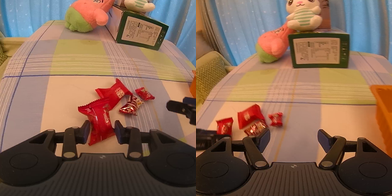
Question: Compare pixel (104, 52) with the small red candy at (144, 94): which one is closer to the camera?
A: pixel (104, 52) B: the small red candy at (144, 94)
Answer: B

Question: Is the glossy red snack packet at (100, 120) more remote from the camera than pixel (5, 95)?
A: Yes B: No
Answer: B

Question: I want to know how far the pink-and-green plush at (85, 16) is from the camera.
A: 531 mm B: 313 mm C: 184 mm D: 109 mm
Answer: B

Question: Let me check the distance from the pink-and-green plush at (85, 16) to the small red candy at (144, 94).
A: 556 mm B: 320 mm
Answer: B

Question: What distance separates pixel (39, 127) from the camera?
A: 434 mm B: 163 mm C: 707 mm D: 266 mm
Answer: B

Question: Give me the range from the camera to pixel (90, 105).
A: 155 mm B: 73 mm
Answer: A

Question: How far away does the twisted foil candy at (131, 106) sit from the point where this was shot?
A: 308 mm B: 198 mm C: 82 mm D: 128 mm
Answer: B

